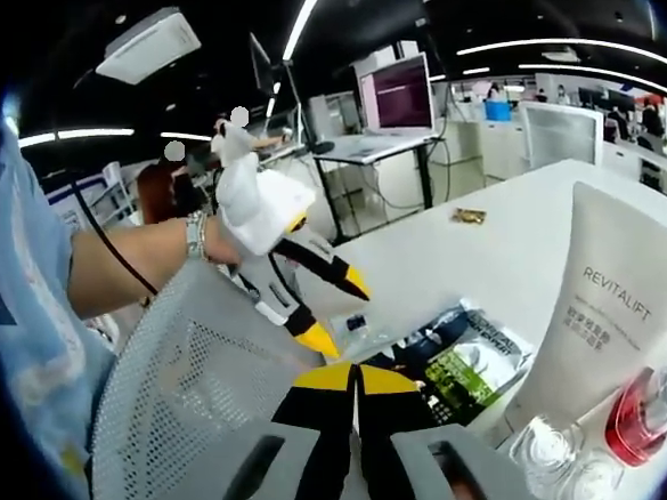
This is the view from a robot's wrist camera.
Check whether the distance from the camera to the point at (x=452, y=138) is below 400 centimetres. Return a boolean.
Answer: true
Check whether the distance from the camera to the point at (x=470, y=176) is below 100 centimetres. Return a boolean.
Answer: false
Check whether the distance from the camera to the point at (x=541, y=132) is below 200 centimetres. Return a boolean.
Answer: true
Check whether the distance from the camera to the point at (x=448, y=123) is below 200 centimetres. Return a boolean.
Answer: false
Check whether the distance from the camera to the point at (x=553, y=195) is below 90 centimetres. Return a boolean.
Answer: true
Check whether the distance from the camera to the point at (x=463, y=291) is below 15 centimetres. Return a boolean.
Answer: false
